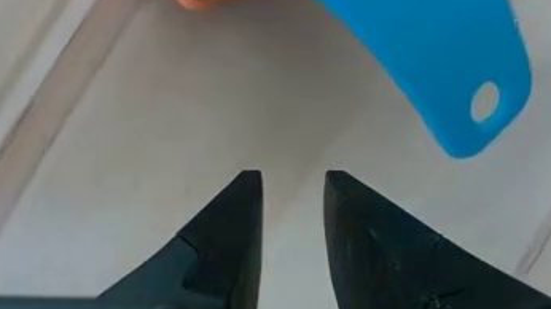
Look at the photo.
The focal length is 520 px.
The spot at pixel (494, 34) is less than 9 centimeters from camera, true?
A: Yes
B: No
B
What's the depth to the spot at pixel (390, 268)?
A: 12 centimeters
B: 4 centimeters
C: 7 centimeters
C
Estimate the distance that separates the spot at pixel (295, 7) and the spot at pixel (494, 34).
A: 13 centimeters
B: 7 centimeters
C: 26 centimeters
B
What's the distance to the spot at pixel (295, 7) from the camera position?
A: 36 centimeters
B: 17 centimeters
B
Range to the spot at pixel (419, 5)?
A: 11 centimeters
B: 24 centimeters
A
